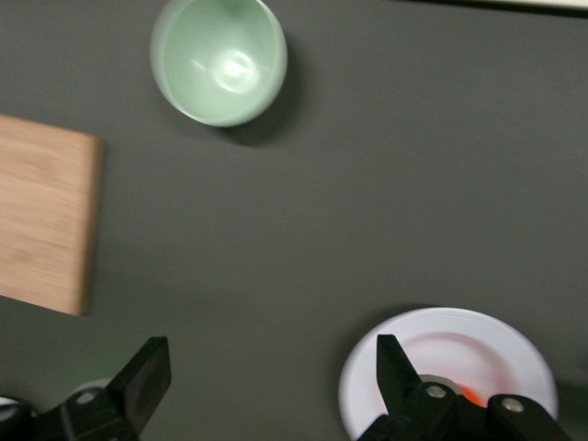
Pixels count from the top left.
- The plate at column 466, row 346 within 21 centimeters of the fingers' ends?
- no
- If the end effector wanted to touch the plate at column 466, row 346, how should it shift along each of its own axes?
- right: 20.0 centimeters, then down: 9.5 centimeters, then forward: 22.4 centimeters
